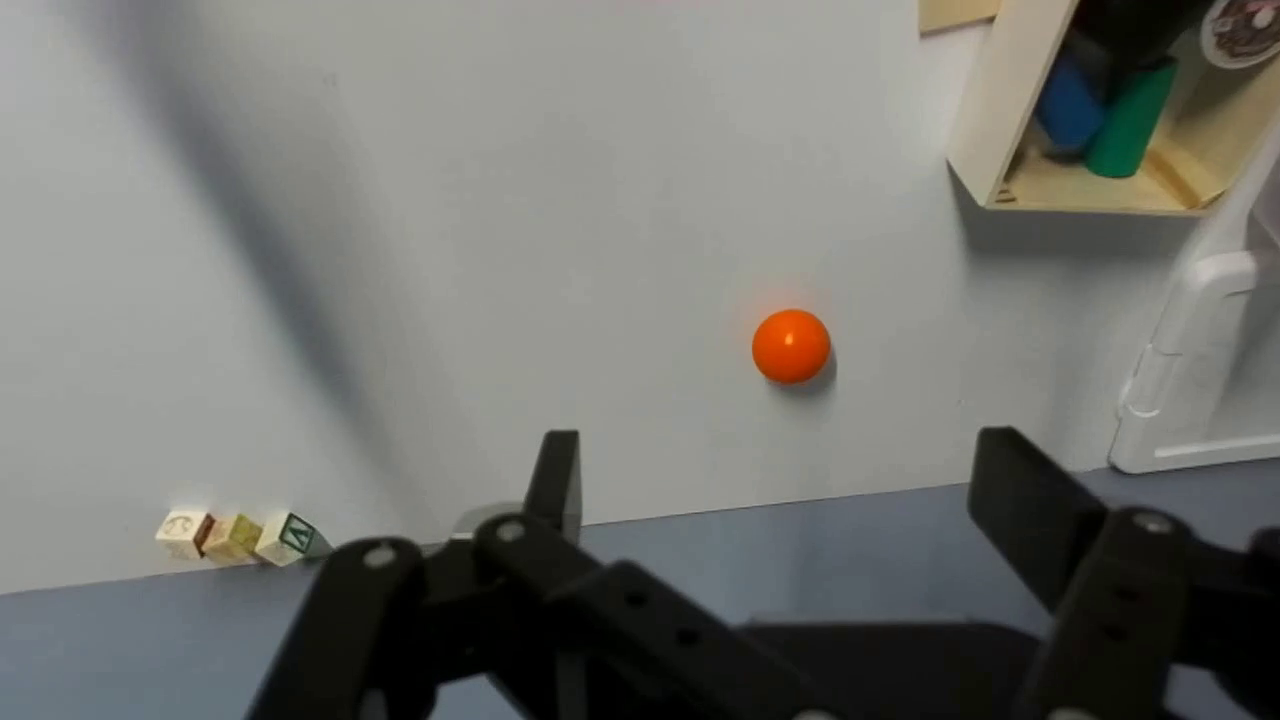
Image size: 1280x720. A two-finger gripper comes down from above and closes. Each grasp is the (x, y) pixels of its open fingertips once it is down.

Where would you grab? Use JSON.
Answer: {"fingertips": [[724, 338], [852, 332]]}

